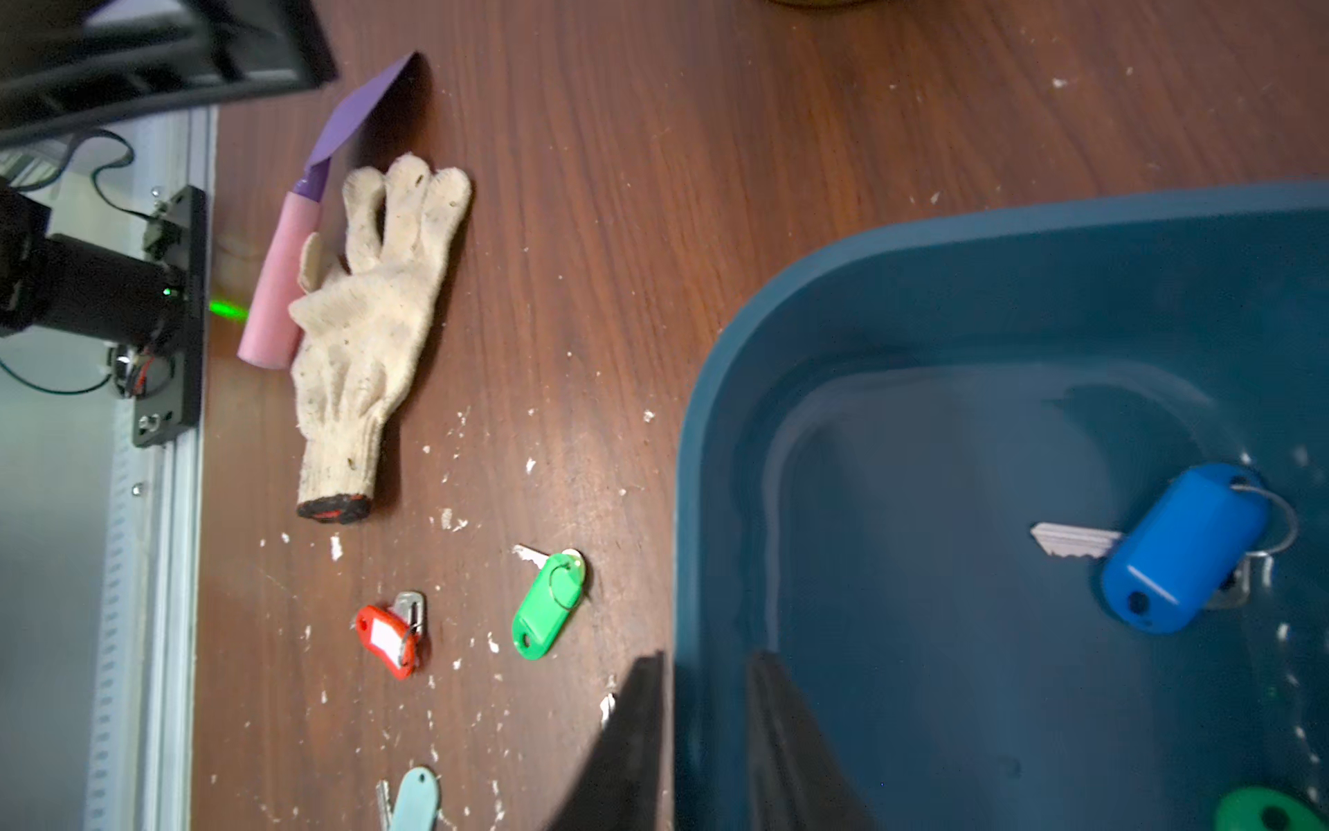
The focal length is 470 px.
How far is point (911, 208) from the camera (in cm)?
17.9
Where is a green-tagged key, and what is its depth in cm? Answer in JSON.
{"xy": [551, 601], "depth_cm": 20.2}
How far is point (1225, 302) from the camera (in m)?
0.109
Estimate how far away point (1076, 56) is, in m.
0.167
